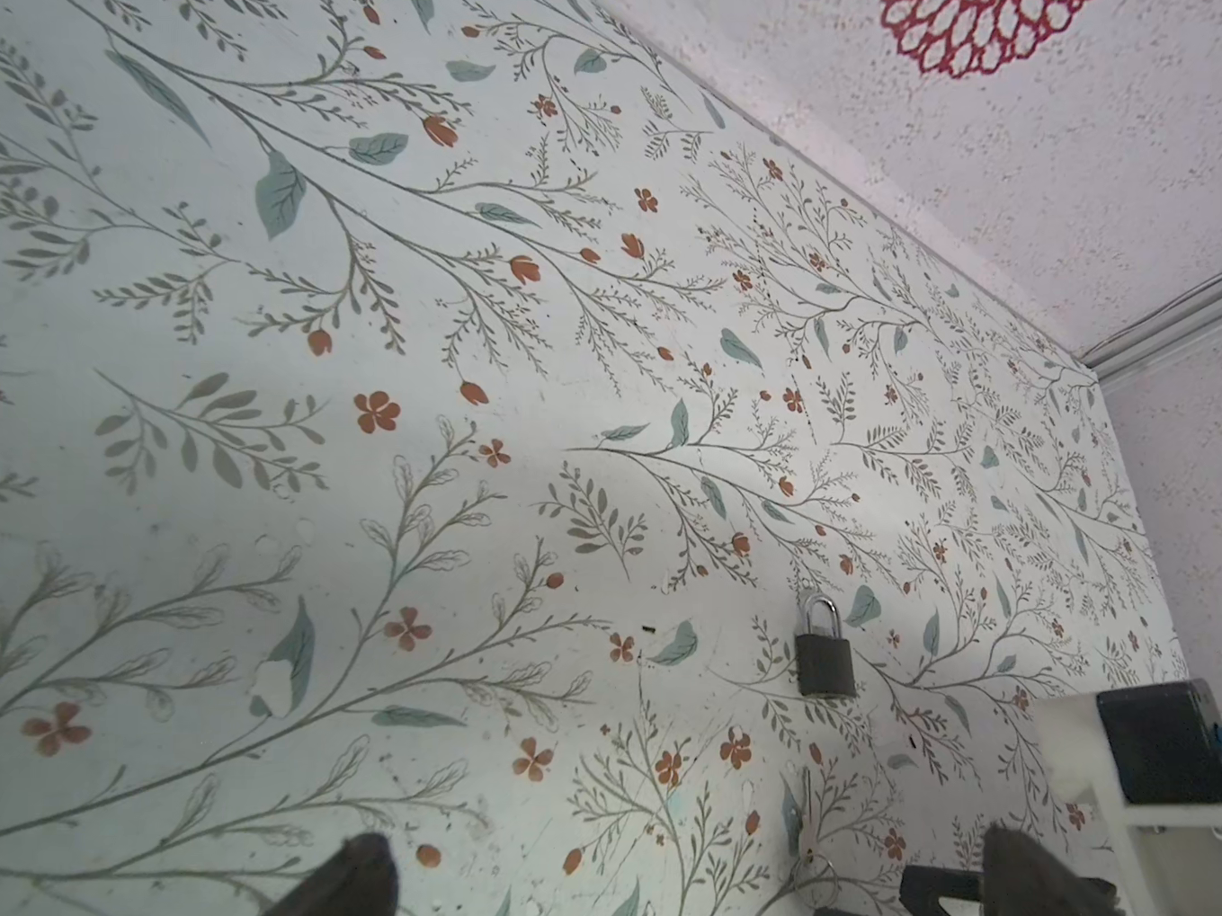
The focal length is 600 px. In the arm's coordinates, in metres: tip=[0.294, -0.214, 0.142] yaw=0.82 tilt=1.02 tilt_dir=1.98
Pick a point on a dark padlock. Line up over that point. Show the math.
Dark padlock: at (822, 651)
Spot straight below the gripper: (458, 845)
Offset right in the picture ≈ 0.163 m
Offset up in the picture ≈ 0.079 m
Picture right, in the arm's axes = (cos(yaw), sin(yaw)) = (cos(0.82), sin(0.82)) = (0.682, 0.731)
Picture up, in the arm's axes = (-sin(yaw), cos(yaw)) = (-0.731, 0.682)
Move = offset right × picture right + offset up × picture up = 0.163 × (0.682, 0.731) + 0.079 × (-0.731, 0.682) = (0.053, 0.173) m
New position = tip + move = (0.294, -0.214) + (0.053, 0.173) = (0.347, -0.041) m
Length of the move = √(0.053² + 0.173²) = 0.181 m
Lined up before the move (within 0.02 m)? 0.181 ≥ 0.02, so no
